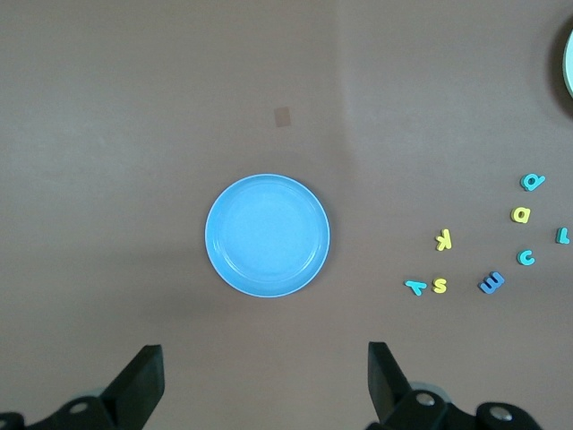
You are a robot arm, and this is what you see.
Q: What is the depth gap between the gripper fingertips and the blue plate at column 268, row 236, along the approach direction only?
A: about 404 mm
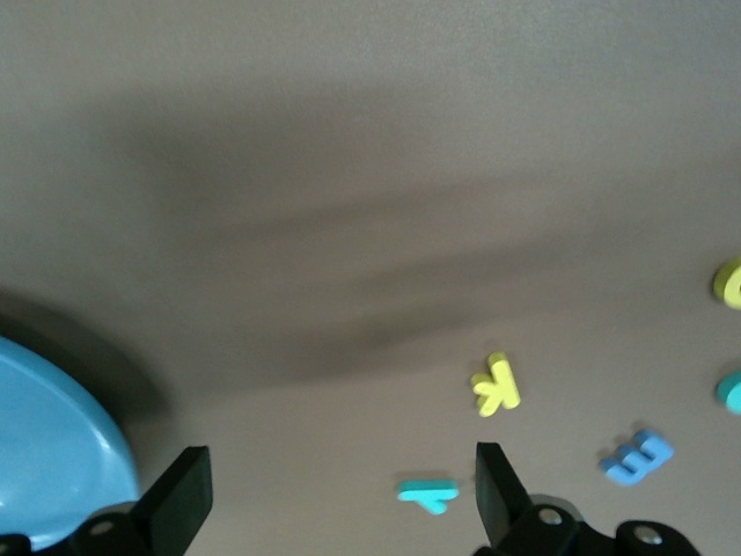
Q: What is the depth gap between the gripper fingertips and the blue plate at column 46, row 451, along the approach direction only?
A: about 76 mm
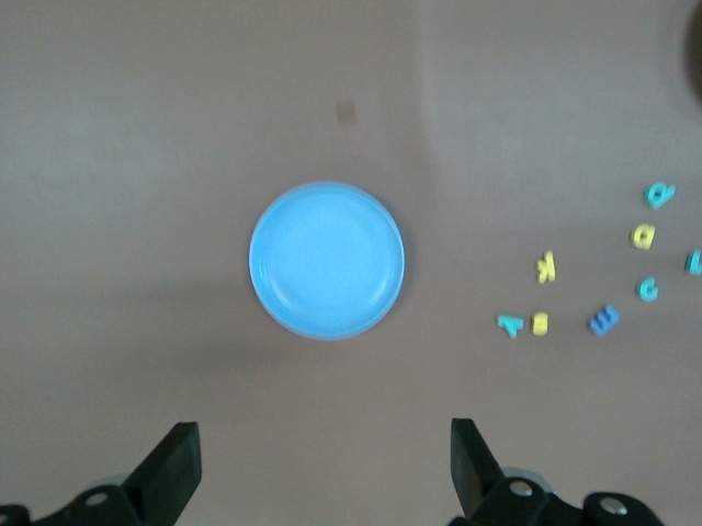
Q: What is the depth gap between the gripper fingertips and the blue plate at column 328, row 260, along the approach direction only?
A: about 398 mm
